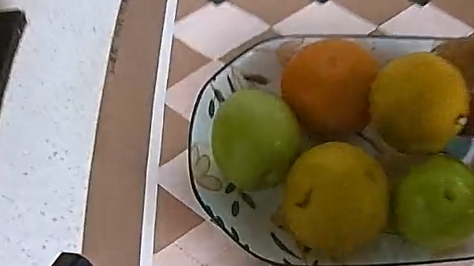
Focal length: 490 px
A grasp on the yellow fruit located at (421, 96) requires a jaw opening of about 5.5 centimetres.
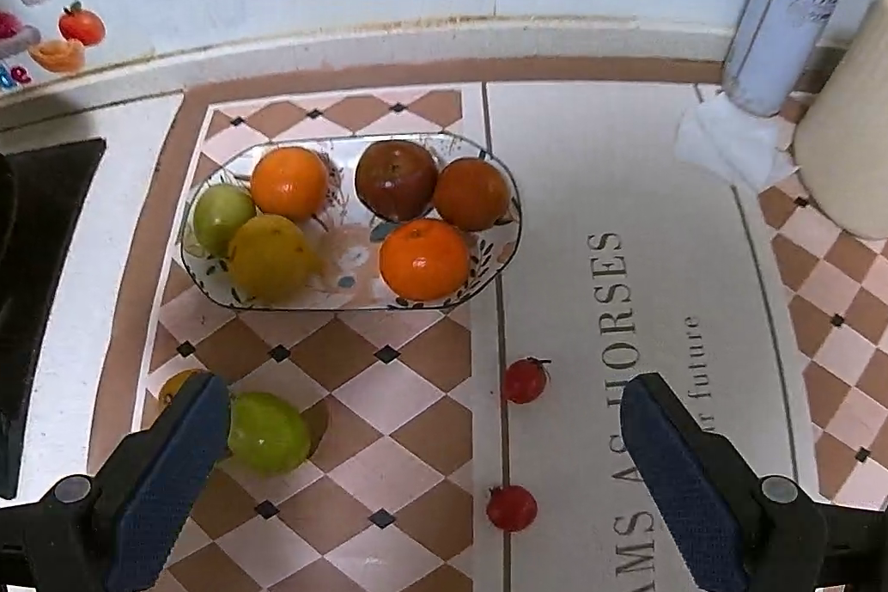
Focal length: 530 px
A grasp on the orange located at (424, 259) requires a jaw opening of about 6.2 centimetres.
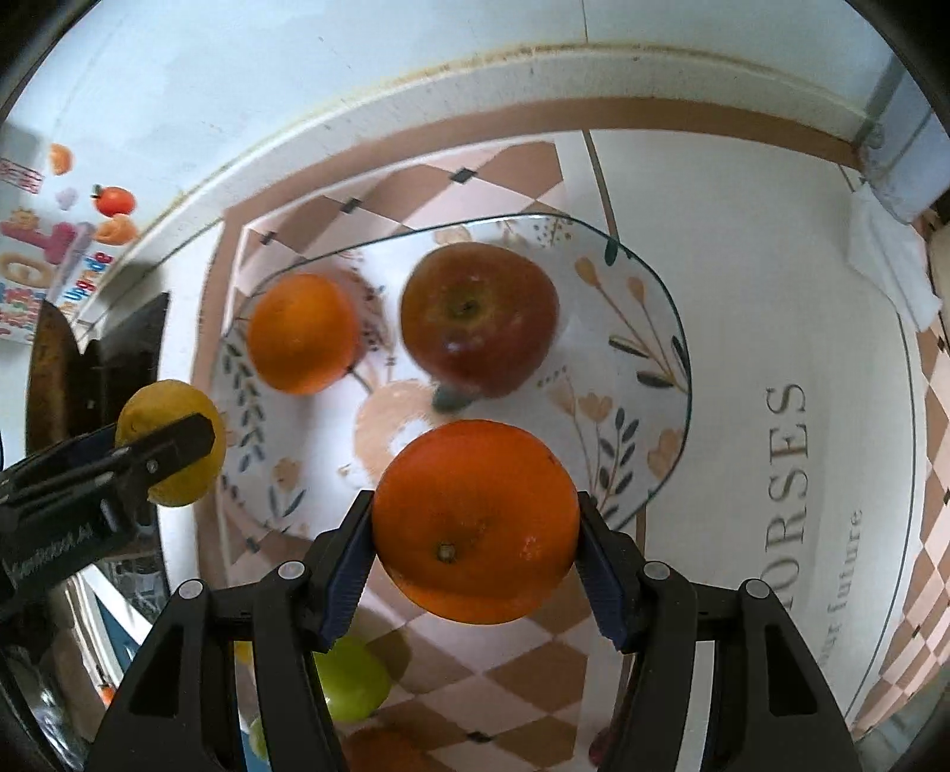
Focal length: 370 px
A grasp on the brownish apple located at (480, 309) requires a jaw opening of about 5.9 centimetres.
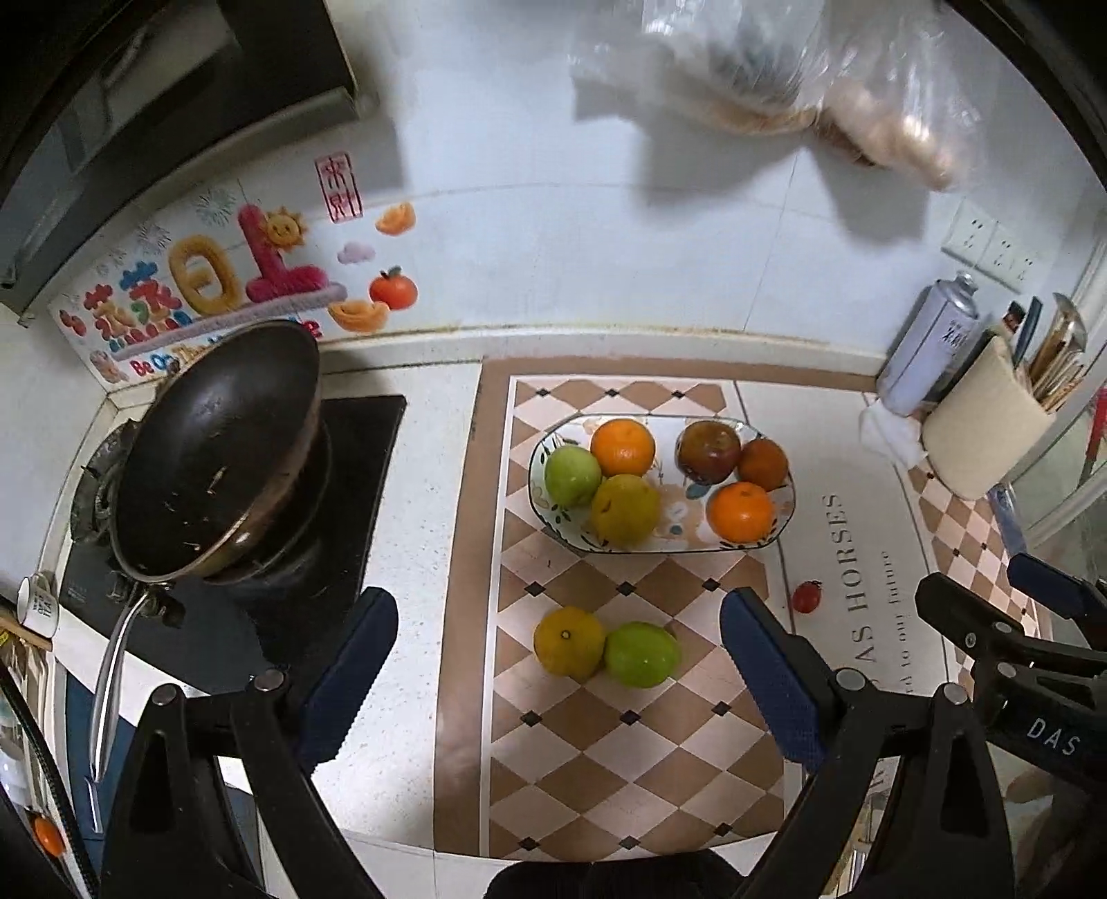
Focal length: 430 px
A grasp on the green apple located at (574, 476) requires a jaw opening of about 5.2 centimetres.
